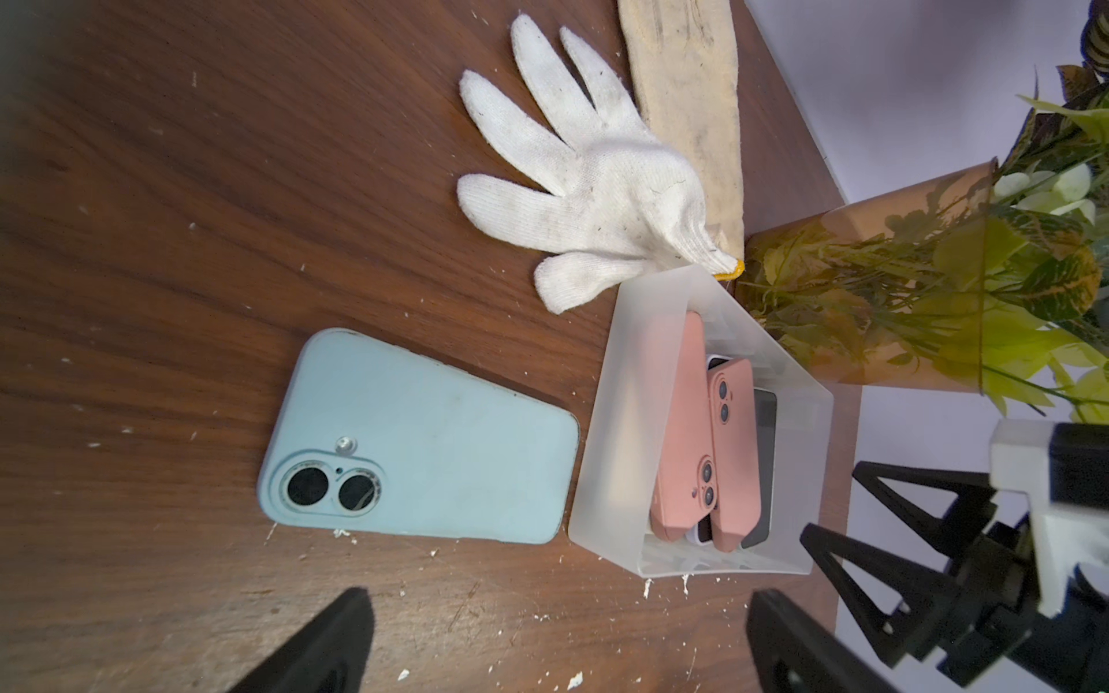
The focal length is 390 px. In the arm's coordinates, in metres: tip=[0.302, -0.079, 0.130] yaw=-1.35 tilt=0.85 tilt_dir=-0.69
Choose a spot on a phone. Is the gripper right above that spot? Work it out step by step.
Phone: pixel (410, 449)
Where the gripper would land: (396, 488)
Gap right in the image ≈ 0.007 m
Gap up in the image ≈ 0.016 m
Image right, in the arm's axes = (cos(yaw), sin(yaw)) = (cos(-1.35), sin(-1.35)) = (0.219, -0.976)
Image up, in the arm's axes = (-sin(yaw), cos(yaw)) = (0.976, 0.219)
Move = gap right × image right + gap up × image up = 0.007 × (0.219, -0.976) + 0.016 × (0.976, 0.219) = (0.017, -0.003) m
New position = tip + move = (0.302, -0.079) + (0.017, -0.003) = (0.319, -0.082) m
Distance to move = √(0.017² + (-0.003)²) = 0.017 m
Lined up (within 0.02 m)? 0.017 < 0.02, so yes
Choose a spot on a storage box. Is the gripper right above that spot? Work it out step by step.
Storage box: pixel (610, 528)
Where the gripper would land: (396, 488)
Gap right in the image ≈ 0.113 m
Gap up in the image ≈ -0.038 m
Image right, in the arm's axes = (cos(yaw), sin(yaw)) = (cos(-1.35), sin(-1.35)) = (0.219, -0.976)
Image up, in the arm's axes = (-sin(yaw), cos(yaw)) = (0.976, 0.219)
Move = gap right × image right + gap up × image up = 0.113 × (0.219, -0.976) + (-0.038) × (0.976, 0.219) = (-0.012, -0.119) m
New position = tip + move = (0.302, -0.079) + (-0.012, -0.119) = (0.290, -0.198) m
Distance to move = √((-0.012)² + (-0.119)²) = 0.120 m
Lined up (within 0.02 m)? 0.120 ≥ 0.02, so no
